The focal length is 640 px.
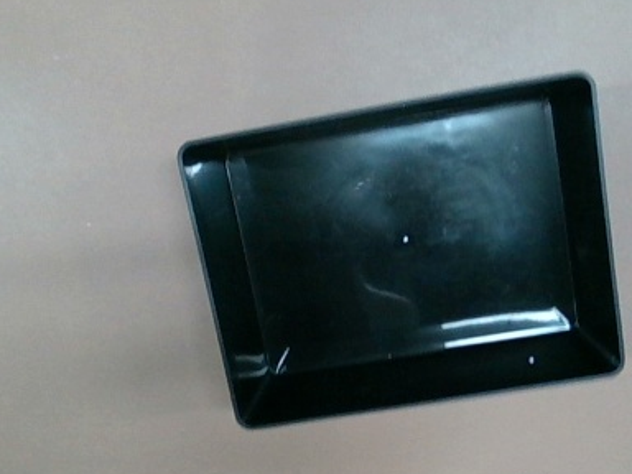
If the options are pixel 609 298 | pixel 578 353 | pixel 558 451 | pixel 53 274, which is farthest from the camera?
pixel 53 274

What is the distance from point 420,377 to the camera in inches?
21.67

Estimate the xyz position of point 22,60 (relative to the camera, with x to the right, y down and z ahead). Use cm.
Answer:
(-27.1, -16.3, 61.9)

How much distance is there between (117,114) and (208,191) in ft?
0.433

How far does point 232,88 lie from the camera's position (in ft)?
1.956

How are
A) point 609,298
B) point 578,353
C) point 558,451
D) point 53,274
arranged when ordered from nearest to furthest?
point 609,298, point 578,353, point 558,451, point 53,274

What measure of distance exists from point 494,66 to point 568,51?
66mm

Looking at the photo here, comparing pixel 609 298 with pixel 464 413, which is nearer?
pixel 609 298

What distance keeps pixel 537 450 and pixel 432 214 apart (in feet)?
0.845

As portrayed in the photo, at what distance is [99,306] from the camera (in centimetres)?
64.5

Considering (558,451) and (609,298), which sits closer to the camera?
(609,298)

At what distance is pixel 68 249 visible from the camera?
0.641 m

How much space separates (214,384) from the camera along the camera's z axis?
64.2 cm

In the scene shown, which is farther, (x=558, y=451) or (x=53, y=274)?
(x=53, y=274)

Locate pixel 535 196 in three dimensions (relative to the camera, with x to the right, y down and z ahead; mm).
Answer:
(199, -37, 564)

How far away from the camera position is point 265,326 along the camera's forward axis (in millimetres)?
615

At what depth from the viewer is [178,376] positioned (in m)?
0.645

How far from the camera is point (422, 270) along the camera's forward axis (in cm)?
58.9

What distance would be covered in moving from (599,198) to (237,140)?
300 mm

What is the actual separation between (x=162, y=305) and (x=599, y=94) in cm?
45.5

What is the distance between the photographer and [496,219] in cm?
57.3

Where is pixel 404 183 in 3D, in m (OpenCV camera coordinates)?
(0.081, -0.049, 0.580)

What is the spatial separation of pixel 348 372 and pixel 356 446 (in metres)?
0.096
